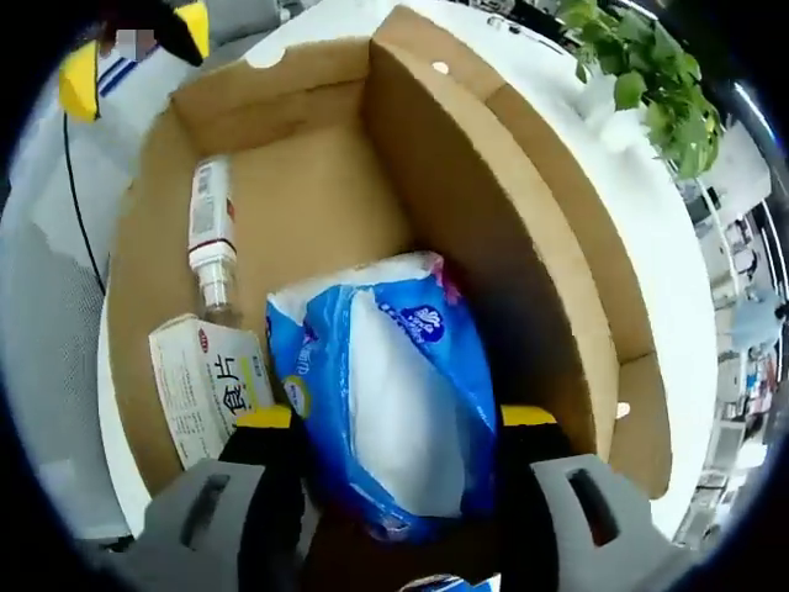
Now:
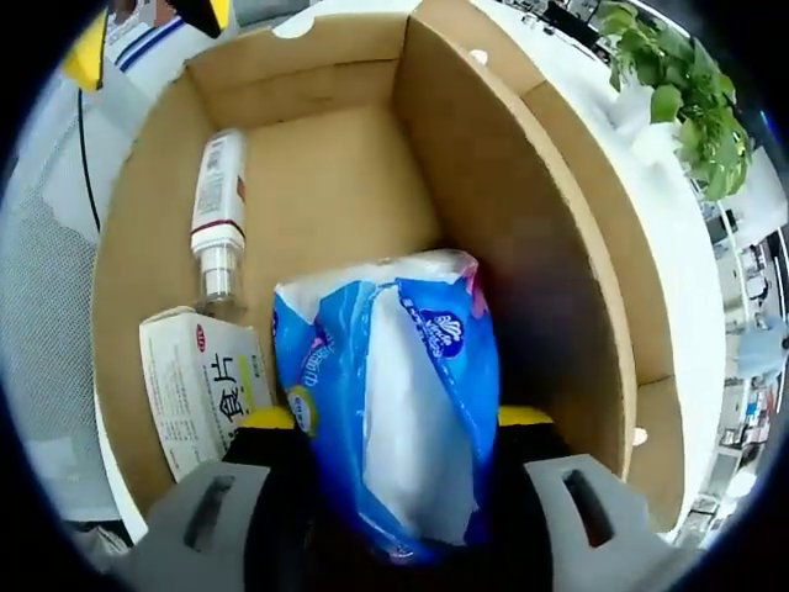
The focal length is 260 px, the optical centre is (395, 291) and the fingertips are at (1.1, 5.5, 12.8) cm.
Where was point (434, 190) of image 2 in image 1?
[405, 197]
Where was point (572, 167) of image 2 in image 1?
[539, 166]
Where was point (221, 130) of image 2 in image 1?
[207, 156]
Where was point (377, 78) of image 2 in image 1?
[346, 99]
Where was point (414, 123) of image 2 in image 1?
[382, 140]
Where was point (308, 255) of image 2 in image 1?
[295, 264]
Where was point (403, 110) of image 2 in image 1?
[372, 127]
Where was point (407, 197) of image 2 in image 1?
[380, 206]
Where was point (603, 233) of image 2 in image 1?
[572, 225]
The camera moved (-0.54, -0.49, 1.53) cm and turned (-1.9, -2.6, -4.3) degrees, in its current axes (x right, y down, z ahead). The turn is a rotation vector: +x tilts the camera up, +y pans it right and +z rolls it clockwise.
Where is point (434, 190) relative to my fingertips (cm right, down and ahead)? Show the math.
Same point in image 1: (405, 197)
Lens distortion: too large to triangulate
Depth ≈ 14.8 cm
Right of the camera ≈ 2.3 cm
Down from the camera ≈ -6.1 cm
From the fingertips = (right, down, depth) − fingertips = (2.3, -6.1, 14.8) − (1.1, 5.5, 12.8) = (1.2, -11.6, 2.0) cm
If I closed now, would that point be between the fingertips? no
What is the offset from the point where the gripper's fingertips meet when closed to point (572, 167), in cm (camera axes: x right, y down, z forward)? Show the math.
Same point in image 1: (539, 166)
Lens distortion: too large to triangulate
Depth ≈ 16.5 cm
Right of the camera ≈ 15.1 cm
Down from the camera ≈ -10.6 cm
From the fingertips = (right, down, depth) − fingertips = (15.1, -10.6, 16.5) − (1.1, 5.5, 12.8) = (14.0, -16.1, 3.7) cm
If I closed now, would that point be between the fingertips? no
